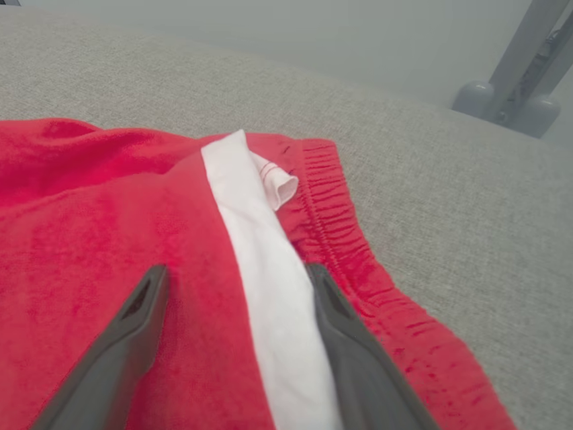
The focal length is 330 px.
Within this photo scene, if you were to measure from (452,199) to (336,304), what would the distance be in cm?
11.3

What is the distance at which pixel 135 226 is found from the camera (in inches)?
4.62

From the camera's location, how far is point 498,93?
469 millimetres

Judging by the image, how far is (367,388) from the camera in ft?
0.214

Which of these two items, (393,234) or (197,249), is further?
(393,234)

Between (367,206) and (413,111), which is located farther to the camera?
(413,111)

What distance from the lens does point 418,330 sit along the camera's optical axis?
0.115 metres

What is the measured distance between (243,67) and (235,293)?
0.215 meters

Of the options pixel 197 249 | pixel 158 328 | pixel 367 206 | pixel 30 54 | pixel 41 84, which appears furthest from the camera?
pixel 30 54

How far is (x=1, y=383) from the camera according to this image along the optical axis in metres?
0.086

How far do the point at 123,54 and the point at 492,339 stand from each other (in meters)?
0.301

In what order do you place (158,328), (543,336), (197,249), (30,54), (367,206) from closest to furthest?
(158,328), (197,249), (543,336), (367,206), (30,54)

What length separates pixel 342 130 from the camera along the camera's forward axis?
0.206m

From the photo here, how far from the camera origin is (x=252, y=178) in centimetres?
11.9

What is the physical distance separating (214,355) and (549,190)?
187mm

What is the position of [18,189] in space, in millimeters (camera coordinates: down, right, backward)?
(-13, -130, -142)

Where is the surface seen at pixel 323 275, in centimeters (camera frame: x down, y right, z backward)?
(1.7, 1.0, -9.5)

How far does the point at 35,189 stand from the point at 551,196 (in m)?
0.255

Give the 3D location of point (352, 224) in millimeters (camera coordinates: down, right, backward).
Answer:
(4, 24, -132)

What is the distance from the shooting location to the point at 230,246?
100 millimetres

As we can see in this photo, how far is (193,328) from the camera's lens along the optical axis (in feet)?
0.300

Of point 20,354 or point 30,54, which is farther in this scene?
point 30,54

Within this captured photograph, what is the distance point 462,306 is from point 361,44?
43.9 cm
